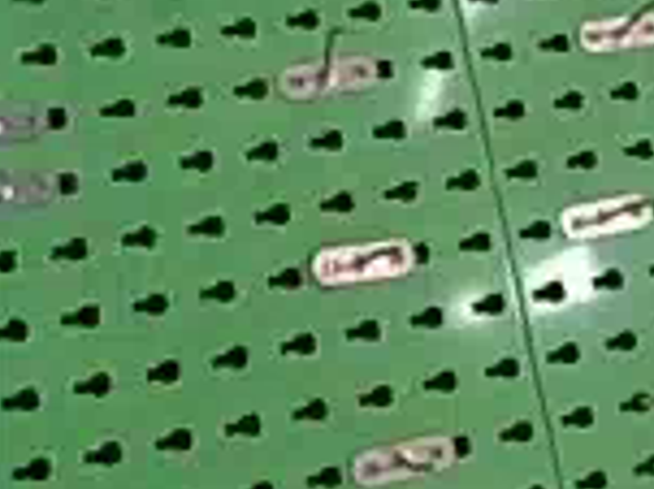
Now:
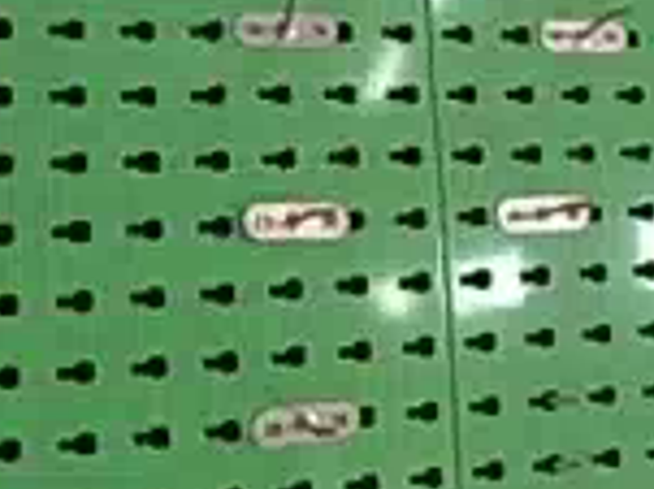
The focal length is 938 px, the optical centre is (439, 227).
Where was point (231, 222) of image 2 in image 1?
[300, 273]
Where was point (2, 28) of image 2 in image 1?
[56, 118]
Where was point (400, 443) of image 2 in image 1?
[499, 467]
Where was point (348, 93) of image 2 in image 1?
[397, 128]
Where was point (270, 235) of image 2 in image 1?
[339, 280]
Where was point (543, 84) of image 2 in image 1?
[590, 87]
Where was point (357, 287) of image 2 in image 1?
[431, 319]
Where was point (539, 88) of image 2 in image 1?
[586, 92]
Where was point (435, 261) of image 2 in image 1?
[505, 281]
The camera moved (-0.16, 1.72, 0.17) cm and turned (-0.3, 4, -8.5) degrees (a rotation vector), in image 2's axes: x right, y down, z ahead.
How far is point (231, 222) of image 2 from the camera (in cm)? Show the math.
In image 1: (300, 273)
Lens distortion: small
Corrected for the turn = (300, 273) rotated by (0.3, -4, 8.5) degrees = (228, 242)
Parallax in y = 242 - 222 = 20 px
Pixels from centre = 242 - 227 = 15 px
Depth = (focal length · move down - pixels from centre · move ahead) / parallax = (938 · 1.72 - 15 · 0.17) / 20 = (1613.36 - 2.55) / 20 = 1610.81 / 20 = 80.5 cm
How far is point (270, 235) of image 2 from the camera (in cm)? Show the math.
In image 1: (339, 280)
Lens distortion: small
Corrected for the turn = (339, 280) rotated by (0.3, -4, 8.5) degrees = (266, 255)
Parallax in y = 255 - 235 = 20 px
Pixels from centre = 255 - 227 = 28 px
Depth = (focal length · move down - pixels from centre · move ahead) / parallax = (938 · 1.72 - 28 · 0.17) / 20 = (1613.36 - 4.76) / 20 = 1608.6 / 20 = 80.4 cm
